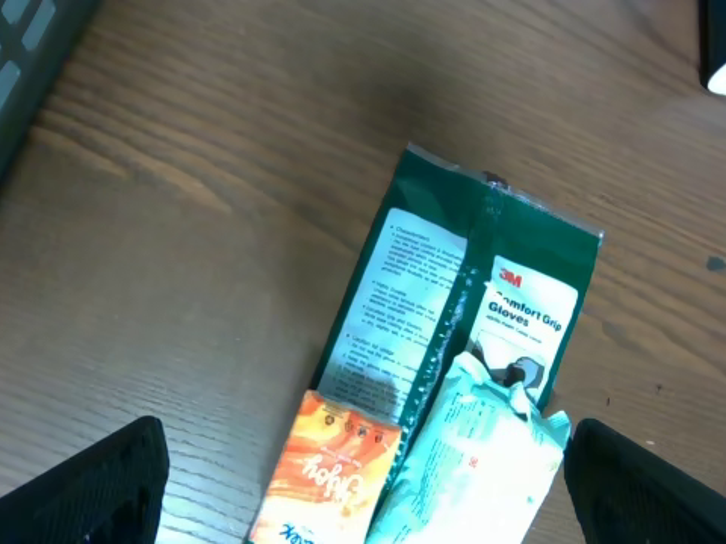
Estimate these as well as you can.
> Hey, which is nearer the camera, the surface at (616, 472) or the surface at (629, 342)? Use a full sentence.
Of the surface at (616, 472) and the surface at (629, 342), the shallower in depth is the surface at (616, 472).
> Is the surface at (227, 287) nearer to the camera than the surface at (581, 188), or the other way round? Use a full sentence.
Between the surface at (227, 287) and the surface at (581, 188), the nearer to the camera turns out to be the surface at (227, 287).
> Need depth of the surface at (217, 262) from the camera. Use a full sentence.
Along the camera's viewing axis, the surface at (217, 262) is 27.6 cm out.
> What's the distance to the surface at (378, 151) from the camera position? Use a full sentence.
The z-distance from the camera to the surface at (378, 151) is 30.2 cm.
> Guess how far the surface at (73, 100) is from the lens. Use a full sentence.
The camera depth at the surface at (73, 100) is 27.4 cm.
